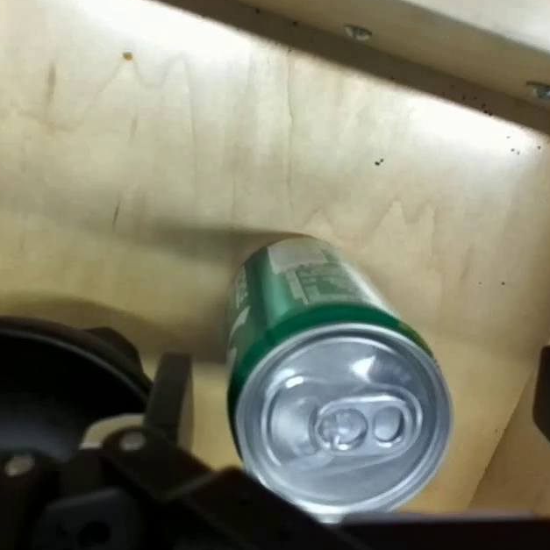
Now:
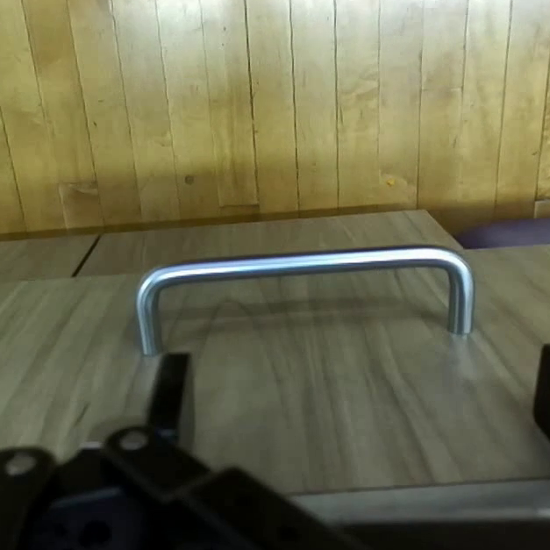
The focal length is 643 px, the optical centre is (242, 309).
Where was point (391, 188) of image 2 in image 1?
hidden
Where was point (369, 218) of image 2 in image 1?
hidden
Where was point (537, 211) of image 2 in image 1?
hidden
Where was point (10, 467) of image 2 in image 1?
on the gripper
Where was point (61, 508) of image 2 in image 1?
on the gripper
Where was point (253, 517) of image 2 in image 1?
on the gripper
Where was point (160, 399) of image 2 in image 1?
on the gripper
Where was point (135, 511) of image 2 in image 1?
on the gripper
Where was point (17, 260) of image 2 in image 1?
out of view
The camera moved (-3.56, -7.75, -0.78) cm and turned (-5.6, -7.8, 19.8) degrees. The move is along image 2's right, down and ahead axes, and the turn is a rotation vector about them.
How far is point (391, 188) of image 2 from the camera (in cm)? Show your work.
Match in image 1: hidden, so can't triangulate
Depth ~ 94.1 cm
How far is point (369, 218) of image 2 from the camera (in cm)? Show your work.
Match in image 1: hidden, so can't triangulate
Depth ~ 84.9 cm
